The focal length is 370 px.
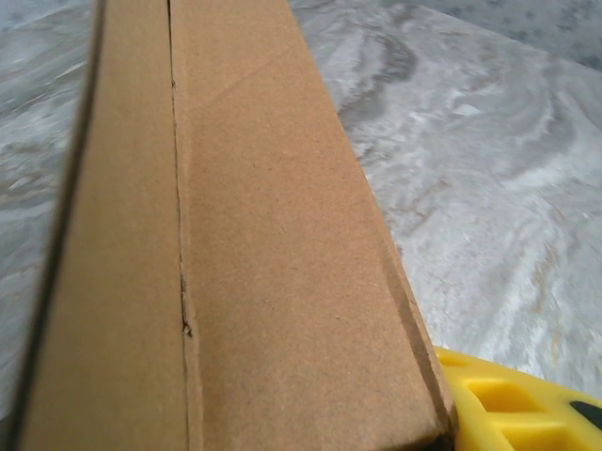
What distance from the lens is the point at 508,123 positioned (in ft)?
1.415

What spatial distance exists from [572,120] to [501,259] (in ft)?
0.860

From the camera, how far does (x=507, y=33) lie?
58.0 centimetres

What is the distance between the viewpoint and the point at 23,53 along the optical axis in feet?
1.326

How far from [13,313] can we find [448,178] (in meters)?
0.374

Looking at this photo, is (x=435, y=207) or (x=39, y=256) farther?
(x=435, y=207)

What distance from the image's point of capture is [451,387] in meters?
0.068

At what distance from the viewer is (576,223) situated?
0.351 meters

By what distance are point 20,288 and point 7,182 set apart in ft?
0.347

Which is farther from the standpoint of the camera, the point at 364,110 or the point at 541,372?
the point at 364,110

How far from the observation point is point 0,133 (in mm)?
333

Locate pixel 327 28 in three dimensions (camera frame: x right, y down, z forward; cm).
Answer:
(3.1, -27.6, 51.2)

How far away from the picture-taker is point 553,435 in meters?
0.053

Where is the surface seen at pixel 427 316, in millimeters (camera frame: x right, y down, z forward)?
(92, 68, 279)

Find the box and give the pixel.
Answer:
(264, 264)

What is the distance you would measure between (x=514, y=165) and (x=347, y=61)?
23.7cm

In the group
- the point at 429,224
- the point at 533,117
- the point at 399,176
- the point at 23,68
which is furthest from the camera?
the point at 533,117

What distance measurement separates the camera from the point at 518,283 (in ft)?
0.998
